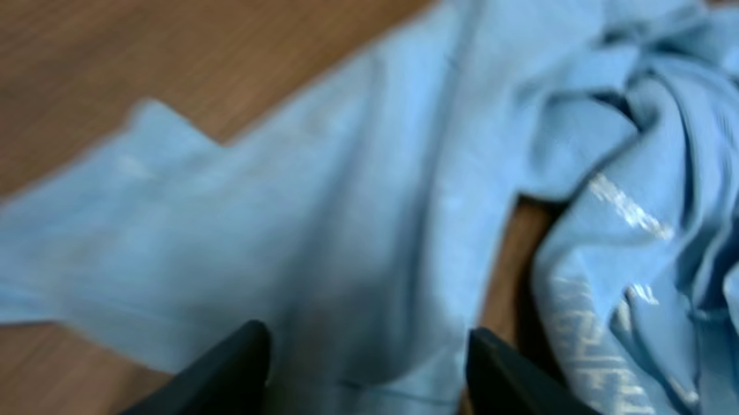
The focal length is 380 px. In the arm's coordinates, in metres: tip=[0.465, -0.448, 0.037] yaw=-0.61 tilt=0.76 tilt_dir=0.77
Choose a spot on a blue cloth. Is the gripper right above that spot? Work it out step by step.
Blue cloth: at (316, 228)
Going straight down, the gripper lands at: (355, 337)
Error right in the picture ≈ -0.013 m
Error up in the picture ≈ 0.035 m
Picture right, in the arm's axes = (cos(yaw), sin(yaw)) = (cos(-0.61), sin(-0.61)) = (0.820, -0.573)
Picture up, in the arm's axes = (-sin(yaw), cos(yaw)) = (0.573, 0.820)
Move = error right × picture right + error up × picture up = -0.013 × (0.820, -0.573) + 0.035 × (0.573, 0.820) = (0.009, 0.036) m
Goal = tip + move = (0.465, -0.448) + (0.009, 0.036) = (0.474, -0.412) m
Distance to move = √(0.009² + 0.036²) = 0.037 m
Lined up (within 0.02 m)? 0.037 ≥ 0.02, so no
